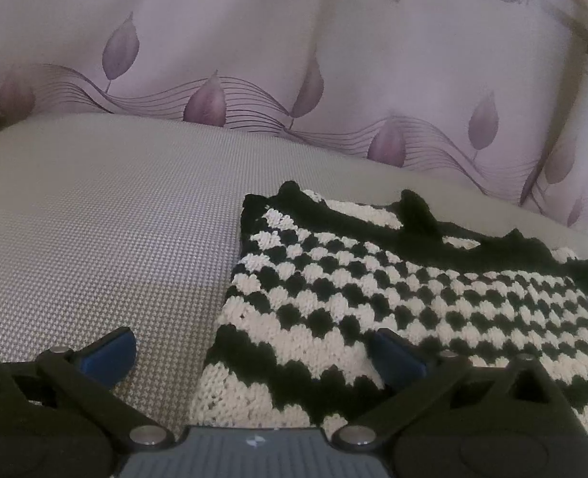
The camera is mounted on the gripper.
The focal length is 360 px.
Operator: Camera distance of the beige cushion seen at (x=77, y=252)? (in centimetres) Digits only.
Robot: 18.4
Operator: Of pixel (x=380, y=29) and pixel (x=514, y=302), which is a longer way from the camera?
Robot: pixel (x=380, y=29)
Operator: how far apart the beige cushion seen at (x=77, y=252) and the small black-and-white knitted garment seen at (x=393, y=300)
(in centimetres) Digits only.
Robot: 18.0
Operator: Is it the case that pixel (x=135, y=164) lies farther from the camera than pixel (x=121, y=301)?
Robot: Yes
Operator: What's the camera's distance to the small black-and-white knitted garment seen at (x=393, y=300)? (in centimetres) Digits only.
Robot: 16.8
